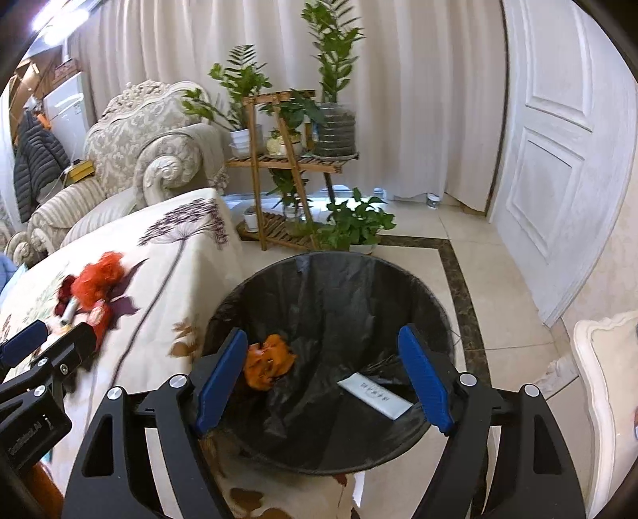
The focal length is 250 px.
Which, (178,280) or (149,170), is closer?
(178,280)

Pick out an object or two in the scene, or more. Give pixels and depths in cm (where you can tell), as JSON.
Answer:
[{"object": "wooden plant stand", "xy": [287, 168], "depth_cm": 89.6}, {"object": "white packet", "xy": [375, 395], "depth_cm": 26.0}, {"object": "white door", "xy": [558, 160]}, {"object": "bin", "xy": [331, 359], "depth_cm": 30.7}, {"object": "orange scrap", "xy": [269, 359], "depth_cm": 27.8}]

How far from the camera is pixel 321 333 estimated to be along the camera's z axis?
0.318m

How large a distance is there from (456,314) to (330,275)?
793mm

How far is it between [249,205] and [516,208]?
1708 mm

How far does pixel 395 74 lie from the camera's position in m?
1.013

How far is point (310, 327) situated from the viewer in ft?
1.034

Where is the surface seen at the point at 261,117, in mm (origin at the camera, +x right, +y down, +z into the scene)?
(-274, -688, 945)

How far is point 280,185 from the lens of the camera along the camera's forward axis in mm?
1010

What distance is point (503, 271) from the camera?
3.401ft

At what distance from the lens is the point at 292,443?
0.200 metres

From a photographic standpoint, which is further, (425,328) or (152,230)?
(152,230)

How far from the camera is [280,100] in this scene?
711 millimetres

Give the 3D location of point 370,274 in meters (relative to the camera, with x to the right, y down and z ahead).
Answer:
(0.064, 0.008, 0.317)

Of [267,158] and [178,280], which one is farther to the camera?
[267,158]

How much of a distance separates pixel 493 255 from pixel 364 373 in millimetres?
1250

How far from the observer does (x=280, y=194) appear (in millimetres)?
1044

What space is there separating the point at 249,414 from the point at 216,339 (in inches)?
3.65
